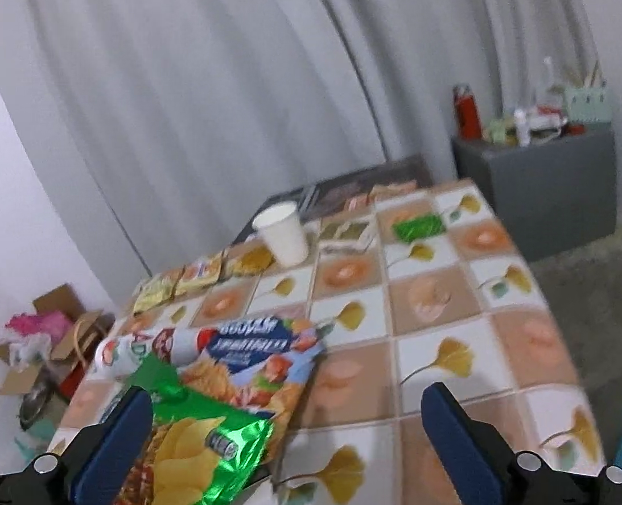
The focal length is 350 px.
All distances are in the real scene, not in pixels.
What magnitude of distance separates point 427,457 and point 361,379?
10.6 centimetres

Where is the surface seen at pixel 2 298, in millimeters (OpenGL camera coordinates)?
(-1432, -162, -1146)

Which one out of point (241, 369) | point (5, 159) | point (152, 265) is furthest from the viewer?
point (152, 265)

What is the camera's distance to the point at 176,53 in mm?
1033

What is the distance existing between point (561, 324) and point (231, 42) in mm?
1327

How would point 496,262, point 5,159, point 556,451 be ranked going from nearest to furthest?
point 556,451
point 496,262
point 5,159

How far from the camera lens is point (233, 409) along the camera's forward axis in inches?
9.24

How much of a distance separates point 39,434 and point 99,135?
3.912 ft

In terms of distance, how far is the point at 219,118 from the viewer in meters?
1.16

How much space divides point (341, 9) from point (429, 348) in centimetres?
100.2

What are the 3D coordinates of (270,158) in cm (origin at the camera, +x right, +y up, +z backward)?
(-14.2, 34.1, -122.2)

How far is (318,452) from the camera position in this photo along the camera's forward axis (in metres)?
0.25

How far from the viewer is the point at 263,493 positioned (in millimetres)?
214

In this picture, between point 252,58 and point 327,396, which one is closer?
point 327,396

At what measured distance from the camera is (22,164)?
3.015 ft

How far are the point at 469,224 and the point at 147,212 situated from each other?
1.25 metres

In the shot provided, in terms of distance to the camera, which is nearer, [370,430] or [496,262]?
[370,430]

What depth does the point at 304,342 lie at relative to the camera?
0.33 meters

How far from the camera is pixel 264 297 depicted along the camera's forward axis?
0.50 meters

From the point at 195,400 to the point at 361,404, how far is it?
0.457 ft

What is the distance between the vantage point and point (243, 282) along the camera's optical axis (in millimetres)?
562

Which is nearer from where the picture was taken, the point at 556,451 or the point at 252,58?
the point at 556,451

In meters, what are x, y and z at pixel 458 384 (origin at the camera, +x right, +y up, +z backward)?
(0.123, -0.105, -0.254)
